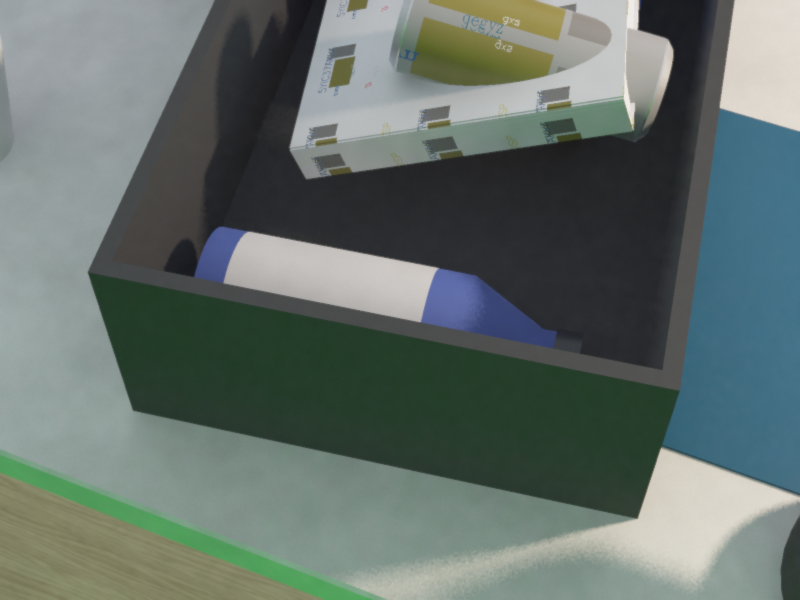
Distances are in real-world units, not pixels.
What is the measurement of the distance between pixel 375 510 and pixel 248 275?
0.130 m

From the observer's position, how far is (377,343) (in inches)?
22.62

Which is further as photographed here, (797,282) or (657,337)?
(797,282)

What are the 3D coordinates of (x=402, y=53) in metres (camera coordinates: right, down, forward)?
(0.001, -0.121, 0.652)

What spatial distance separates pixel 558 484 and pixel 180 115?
25.4 centimetres

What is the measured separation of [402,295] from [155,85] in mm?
265

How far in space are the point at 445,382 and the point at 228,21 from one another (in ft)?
0.763

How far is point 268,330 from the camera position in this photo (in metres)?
0.587

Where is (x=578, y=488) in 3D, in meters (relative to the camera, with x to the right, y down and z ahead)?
(0.085, 0.090, 0.636)

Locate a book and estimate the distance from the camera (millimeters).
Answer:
(444, 118), 651 millimeters

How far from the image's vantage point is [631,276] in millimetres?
727

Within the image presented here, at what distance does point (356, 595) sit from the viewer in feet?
2.064

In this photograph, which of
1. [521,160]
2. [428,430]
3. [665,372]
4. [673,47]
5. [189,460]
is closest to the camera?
[665,372]

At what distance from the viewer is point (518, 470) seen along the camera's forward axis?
636mm

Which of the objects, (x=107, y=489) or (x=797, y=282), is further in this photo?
(x=797, y=282)

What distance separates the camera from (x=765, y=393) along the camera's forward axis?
68.5 cm

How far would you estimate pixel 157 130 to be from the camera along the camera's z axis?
63.2 cm

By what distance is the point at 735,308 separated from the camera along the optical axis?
28.19 inches
